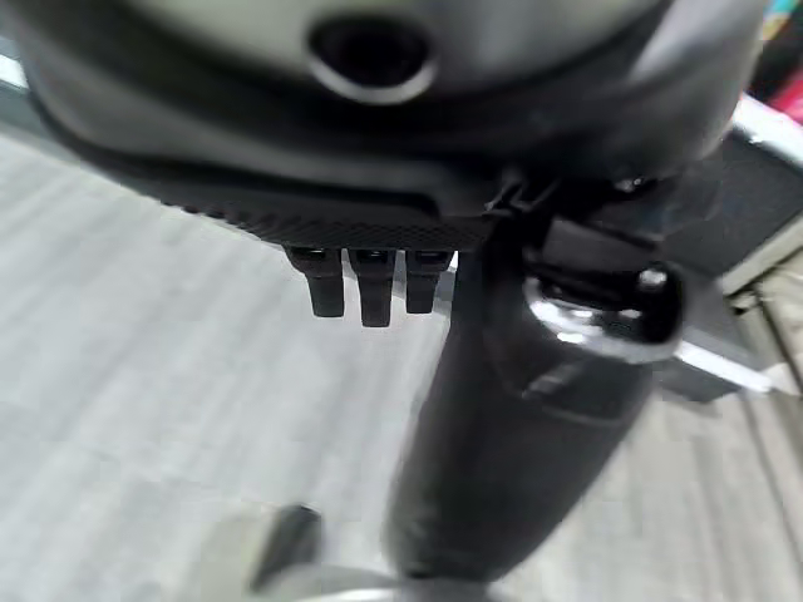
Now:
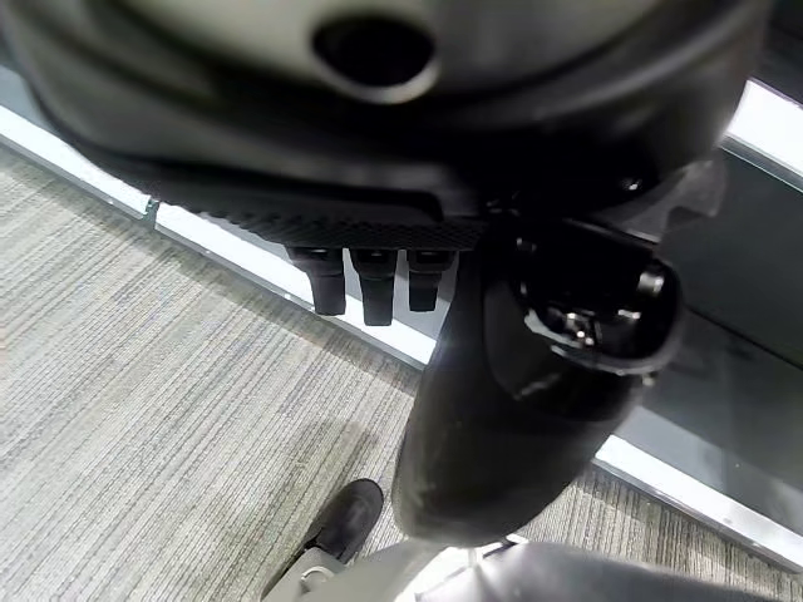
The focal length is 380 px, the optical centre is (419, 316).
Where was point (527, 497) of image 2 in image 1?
on the gripper
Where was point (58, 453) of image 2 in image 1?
[147, 366]
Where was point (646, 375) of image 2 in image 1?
on the gripper
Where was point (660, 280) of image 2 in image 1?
on the gripper
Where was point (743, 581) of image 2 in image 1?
[659, 406]
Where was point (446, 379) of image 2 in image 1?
on the gripper
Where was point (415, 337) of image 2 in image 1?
hidden
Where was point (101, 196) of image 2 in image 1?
hidden
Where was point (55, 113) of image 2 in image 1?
on the gripper
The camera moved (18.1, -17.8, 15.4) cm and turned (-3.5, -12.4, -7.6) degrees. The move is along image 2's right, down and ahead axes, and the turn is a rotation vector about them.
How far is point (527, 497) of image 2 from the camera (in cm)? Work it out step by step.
Same point in image 1: it moves with the camera, so can't triangulate
Depth ≈ 7.4 cm
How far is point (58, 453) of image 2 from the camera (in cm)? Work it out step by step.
Same point in image 1: (147, 366)
Lens distortion: small
Corrected for the turn = (147, 366) rotated by (3.5, 12.4, 7.6) degrees = (255, 311)
Disparity in x = 255 − 58 = 197 px
Pixels from centre = 255 − 419 = -164 px
Depth = (focal length × move right − pixels from centre × move ahead) / disparity = (380 × 18.1 − (-164) × 15.4) / 197 = (6878 − (-2525.6)) / 197 = 9403.6 / 197 = 47.7 cm
